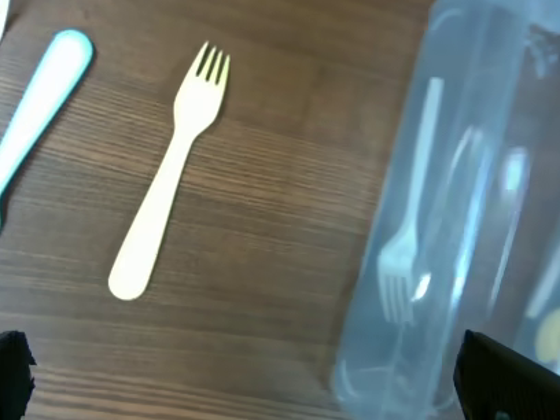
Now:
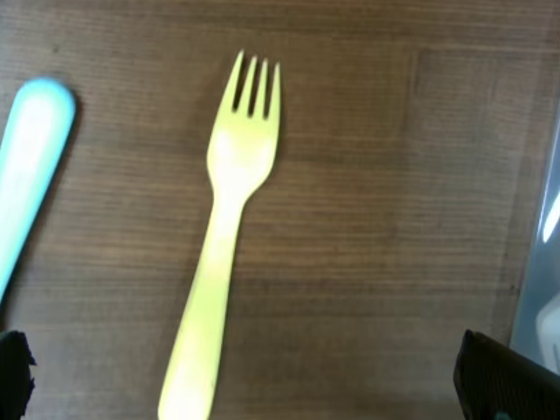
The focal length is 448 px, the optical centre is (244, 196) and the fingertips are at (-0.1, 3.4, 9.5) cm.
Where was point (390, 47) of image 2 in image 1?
[302, 59]
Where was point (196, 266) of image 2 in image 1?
[153, 176]
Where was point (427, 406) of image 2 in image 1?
[300, 311]
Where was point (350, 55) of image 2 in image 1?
[276, 59]
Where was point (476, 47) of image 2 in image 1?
[356, 71]
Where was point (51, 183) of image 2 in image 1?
[66, 99]
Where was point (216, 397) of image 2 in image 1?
[151, 277]
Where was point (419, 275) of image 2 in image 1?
[304, 213]
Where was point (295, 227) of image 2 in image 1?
[225, 163]
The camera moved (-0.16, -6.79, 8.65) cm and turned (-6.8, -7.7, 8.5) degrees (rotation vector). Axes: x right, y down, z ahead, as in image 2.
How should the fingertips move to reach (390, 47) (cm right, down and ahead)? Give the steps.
In image 1: (302, 59)
Lens distortion: small
With the camera's turn undone = (302, 59) rotated by (6.8, 7.7, -8.5) degrees = (342, -18)
Disparity in y = -18 - 47 = -65 px
Pixels from centre = -18 - 196 = -214 px
Depth = (focal length * move down - pixels from centre * move ahead) / disparity = (448 * (-6.79) - (-214) * 8.65) / (-65) = (-3041.92 - (-1851.1)) / (-65) = -1190.82 / (-65) = 18.3 cm
Right of the camera = (x - centre x) * depth / focal length = (390 - 244) * 18.3 / 448 = 6.0 cm
Down from the camera = (y - centre y) * depth / focal length = (47 - 196) * 18.3 / 448 = -6.1 cm
Offset = (right, down, depth) - fingertips = (6.0, -6.1, 18.3) - (-0.1, 3.4, 9.5) = (6.1, -9.5, 8.8) cm
Between the fingers? no
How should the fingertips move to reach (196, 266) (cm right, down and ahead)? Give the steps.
In image 1: (153, 176)
Lens distortion: small
With the camera's turn undone = (153, 176) rotated by (6.8, 7.7, -8.5) degrees = (208, 132)
Disparity in y = 132 - 266 = -134 px
Pixels from centre = 132 - 196 = -64 px
Depth = (focal length * move down - pixels from centre * move ahead) / disparity = (448 * (-6.79) - (-64) * 8.65) / (-134) = (-3041.92 - (-553.6)) / (-134) = -2488.32 / (-134) = 18.6 cm
Right of the camera = (x - centre x) * depth / focal length = (196 - 244) * 18.6 / 448 = -2.0 cm
Down from the camera = (y - centre y) * depth / focal length = (266 - 196) * 18.6 / 448 = 2.9 cm
Offset = (right, down, depth) - fingertips = (-2.0, 2.9, 18.6) - (-0.1, 3.4, 9.5) = (-1.9, -0.5, 9.1) cm
Between the fingers? no
